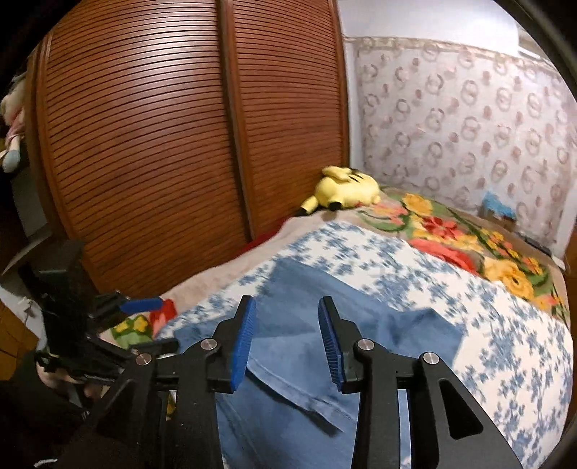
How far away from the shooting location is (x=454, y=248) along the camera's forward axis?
0.80 meters

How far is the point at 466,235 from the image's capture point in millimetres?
869

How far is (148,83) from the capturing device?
474mm

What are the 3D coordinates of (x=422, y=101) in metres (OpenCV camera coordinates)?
(1.072, -1.160, 1.313)

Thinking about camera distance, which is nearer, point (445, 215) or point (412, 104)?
point (445, 215)

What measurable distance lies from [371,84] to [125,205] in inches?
80.32

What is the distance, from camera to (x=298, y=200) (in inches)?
42.90

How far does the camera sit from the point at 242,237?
99.1 centimetres

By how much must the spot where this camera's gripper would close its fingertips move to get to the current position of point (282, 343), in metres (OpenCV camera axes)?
(-0.007, 0.072, 0.115)

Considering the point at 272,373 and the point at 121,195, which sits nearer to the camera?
the point at 272,373

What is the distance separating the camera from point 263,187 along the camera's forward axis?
92.9 cm

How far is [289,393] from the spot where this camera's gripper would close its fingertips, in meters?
0.12

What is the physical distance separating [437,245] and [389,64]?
161.7 cm

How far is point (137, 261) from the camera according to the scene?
2.282 feet

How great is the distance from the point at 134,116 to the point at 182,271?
0.61 metres

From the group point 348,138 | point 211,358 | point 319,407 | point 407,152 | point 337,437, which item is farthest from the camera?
point 407,152

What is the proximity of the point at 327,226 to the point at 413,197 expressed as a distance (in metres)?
0.99

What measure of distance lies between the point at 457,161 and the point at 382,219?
110.2 cm

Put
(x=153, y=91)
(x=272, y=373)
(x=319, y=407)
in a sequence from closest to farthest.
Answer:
(x=319, y=407) < (x=272, y=373) < (x=153, y=91)

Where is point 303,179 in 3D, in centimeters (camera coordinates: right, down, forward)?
(7.7, -32.3, 106.5)

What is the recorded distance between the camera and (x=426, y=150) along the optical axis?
1.51 meters

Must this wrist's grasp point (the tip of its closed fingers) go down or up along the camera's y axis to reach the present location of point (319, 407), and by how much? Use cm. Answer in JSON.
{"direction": "down", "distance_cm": 11.4}

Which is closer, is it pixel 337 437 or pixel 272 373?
pixel 337 437

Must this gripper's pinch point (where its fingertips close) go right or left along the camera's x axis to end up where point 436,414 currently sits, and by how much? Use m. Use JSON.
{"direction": "right", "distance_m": 0.044}

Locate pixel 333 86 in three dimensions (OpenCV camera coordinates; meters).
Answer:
(0.236, -0.833, 0.957)

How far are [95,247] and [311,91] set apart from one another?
109.2 centimetres

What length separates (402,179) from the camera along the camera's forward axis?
1.80 metres
